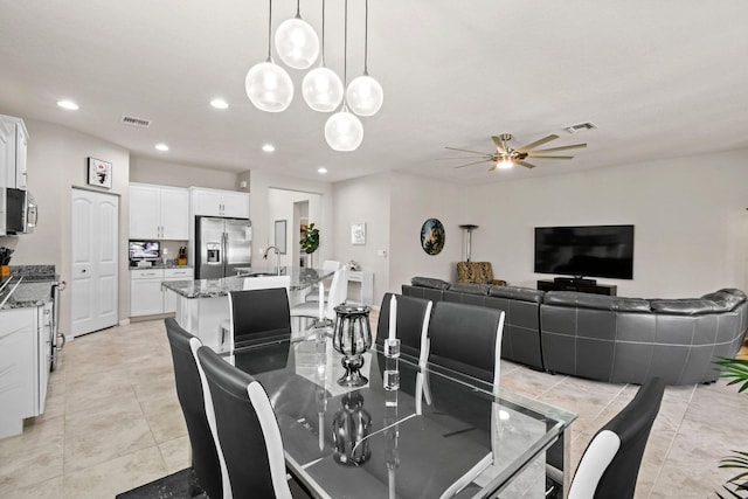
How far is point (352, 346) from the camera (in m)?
1.60
